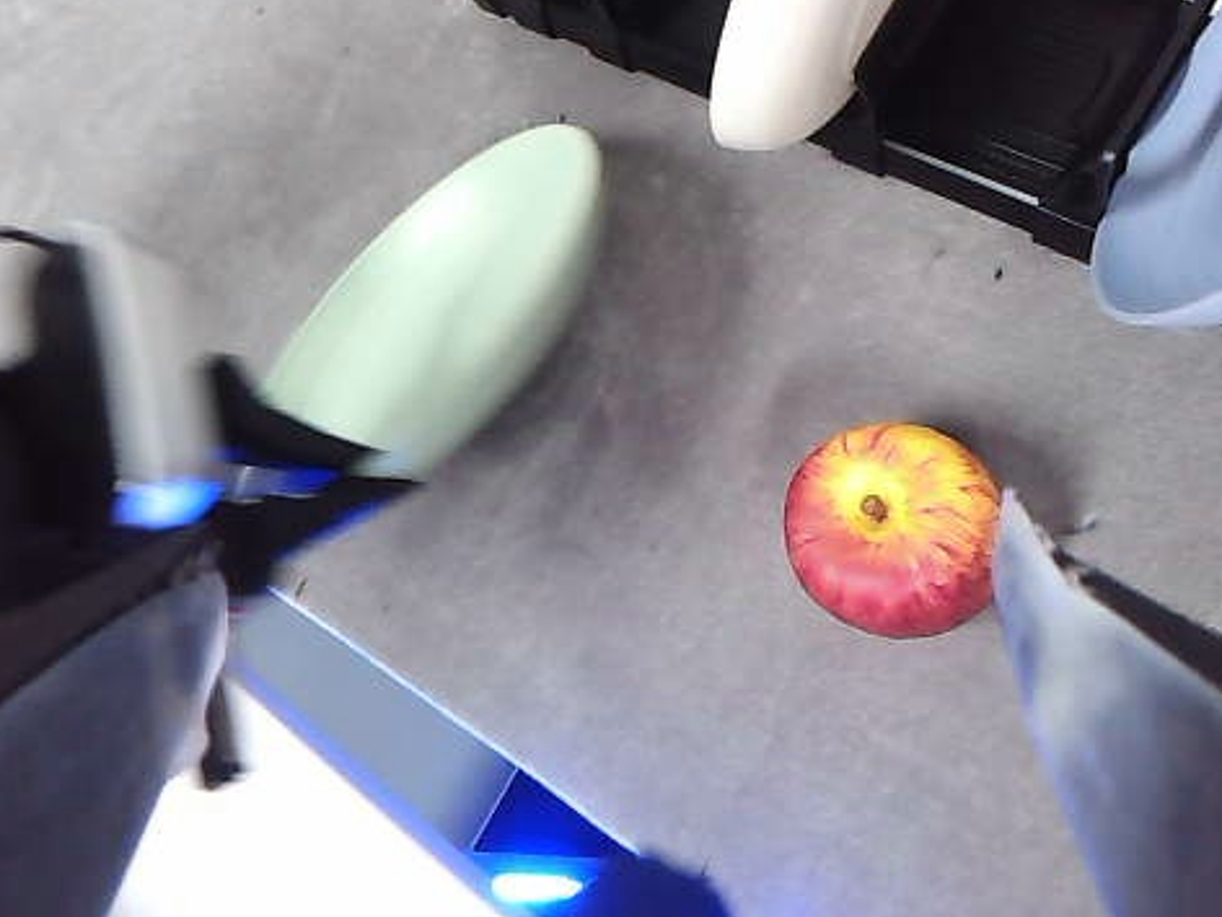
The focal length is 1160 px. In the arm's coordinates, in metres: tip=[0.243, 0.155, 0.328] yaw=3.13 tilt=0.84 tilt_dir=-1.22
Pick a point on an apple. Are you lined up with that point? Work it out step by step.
Apple: at (894, 506)
Going straight down, the gripper lands at: (941, 745)
Offset right in the image ≈ 0.000 m
Offset up in the image ≈ 0.069 m
Image right, in the arm's axes = (cos(yaw), sin(yaw)) = (cos(3.13), sin(3.13)) = (-1.000, 0.012)
Image up, in the arm's axes = (-sin(yaw), cos(yaw)) = (-0.012, -1.000)
Move = offset right * image right + offset up * image up = 0.000 * (-1.000, 0.012) + 0.069 * (-0.012, -1.000) = (-0.001, -0.069) m
Target = tip + move = (0.243, 0.155) + (-0.001, -0.069) = (0.242, 0.086) m
Distance to move = sqrt((-0.001)^2 + (-0.069)^2) = 0.069 m
Lined up (within 0.02 m)? 0.069 >= 0.02, so no
